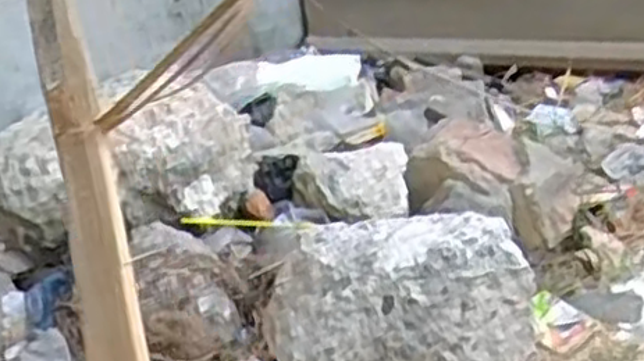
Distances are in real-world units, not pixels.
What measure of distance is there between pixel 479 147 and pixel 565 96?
509mm

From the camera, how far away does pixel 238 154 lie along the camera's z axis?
4.833ft

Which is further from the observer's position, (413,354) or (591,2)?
(591,2)

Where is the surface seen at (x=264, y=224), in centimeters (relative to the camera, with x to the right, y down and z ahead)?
(-8.8, 6.8, 140.6)

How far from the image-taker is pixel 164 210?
137.0 centimetres

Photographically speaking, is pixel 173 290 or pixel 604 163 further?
pixel 604 163

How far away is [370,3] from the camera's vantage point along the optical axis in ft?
7.09

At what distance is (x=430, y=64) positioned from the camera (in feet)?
6.58

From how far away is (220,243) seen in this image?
4.753 feet

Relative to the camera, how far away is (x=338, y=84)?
1.85 metres

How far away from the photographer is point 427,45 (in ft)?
6.99

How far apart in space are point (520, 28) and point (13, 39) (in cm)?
108.1

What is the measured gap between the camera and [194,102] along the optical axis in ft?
4.70

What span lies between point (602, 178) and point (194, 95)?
0.70 metres

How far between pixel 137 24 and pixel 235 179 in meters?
0.56

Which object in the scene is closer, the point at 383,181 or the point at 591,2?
the point at 383,181

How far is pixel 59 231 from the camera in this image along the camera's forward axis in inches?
53.08

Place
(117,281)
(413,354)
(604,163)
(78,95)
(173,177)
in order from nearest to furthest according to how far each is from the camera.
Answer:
(117,281) → (78,95) → (413,354) → (173,177) → (604,163)

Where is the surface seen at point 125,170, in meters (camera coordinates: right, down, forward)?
(-0.293, -0.016, 1.365)

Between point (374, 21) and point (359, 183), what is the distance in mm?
859

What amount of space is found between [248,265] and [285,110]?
455 mm

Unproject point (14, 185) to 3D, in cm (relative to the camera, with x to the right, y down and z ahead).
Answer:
(-45.2, 0.7, 135.2)

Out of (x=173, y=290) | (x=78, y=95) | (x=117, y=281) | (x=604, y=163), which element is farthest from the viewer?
(x=604, y=163)
